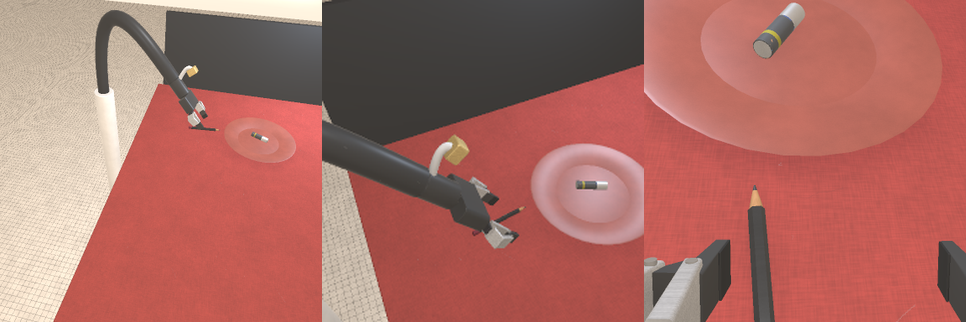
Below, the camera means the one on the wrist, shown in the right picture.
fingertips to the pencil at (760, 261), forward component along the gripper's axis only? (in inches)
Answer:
1.5 inches
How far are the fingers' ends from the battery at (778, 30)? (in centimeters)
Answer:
21.4 centimeters
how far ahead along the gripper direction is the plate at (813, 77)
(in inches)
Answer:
6.2 inches
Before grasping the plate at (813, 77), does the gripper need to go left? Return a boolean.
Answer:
True
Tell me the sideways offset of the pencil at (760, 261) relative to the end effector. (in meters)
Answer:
Left by 0.041 meters
